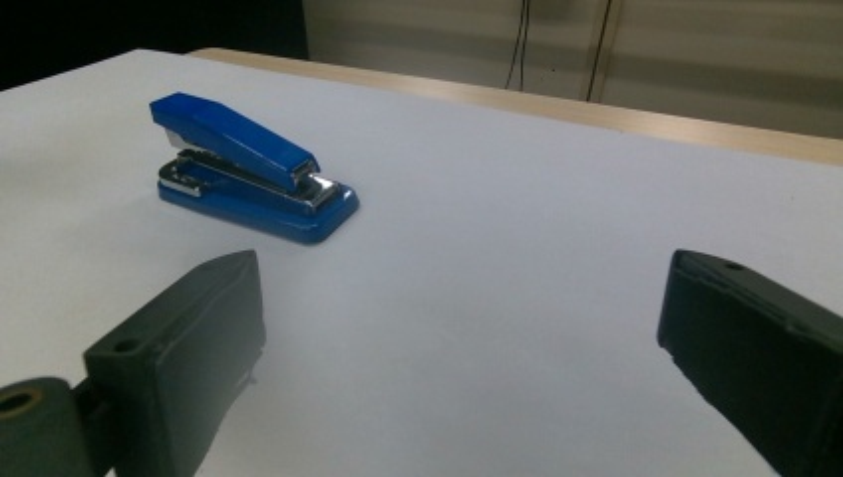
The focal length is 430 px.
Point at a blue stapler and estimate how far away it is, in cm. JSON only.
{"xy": [241, 175], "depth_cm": 25.6}
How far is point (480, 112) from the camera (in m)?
0.369
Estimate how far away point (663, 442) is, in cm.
15.0
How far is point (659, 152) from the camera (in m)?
0.307
